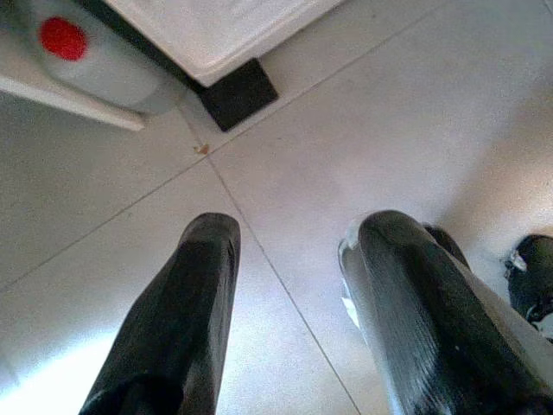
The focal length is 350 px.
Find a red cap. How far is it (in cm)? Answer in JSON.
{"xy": [65, 38], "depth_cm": 36.0}
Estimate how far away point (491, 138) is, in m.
0.55
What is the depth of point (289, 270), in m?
0.59
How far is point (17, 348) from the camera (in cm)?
68.5
